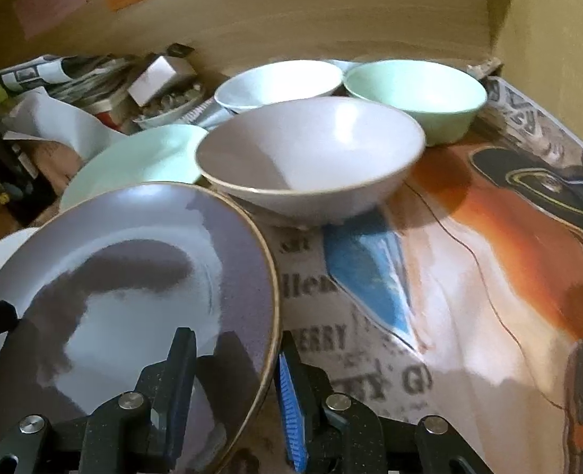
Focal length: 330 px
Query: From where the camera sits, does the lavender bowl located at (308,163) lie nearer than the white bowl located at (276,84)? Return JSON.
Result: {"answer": true}
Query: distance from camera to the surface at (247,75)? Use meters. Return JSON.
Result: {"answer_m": 0.379}
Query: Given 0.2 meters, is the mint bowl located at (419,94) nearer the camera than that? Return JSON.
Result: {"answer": false}
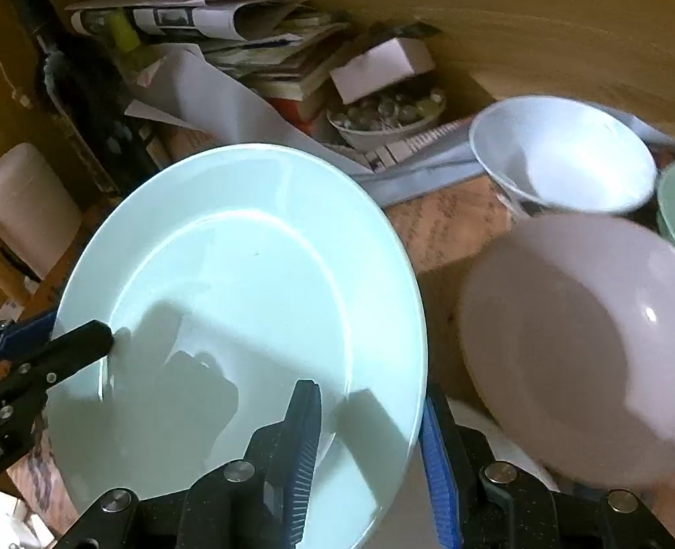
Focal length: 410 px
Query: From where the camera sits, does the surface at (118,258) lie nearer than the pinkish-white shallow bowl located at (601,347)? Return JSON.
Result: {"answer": true}
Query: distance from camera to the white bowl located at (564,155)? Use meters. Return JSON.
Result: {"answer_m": 0.295}
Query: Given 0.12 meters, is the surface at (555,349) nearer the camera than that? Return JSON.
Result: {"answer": false}
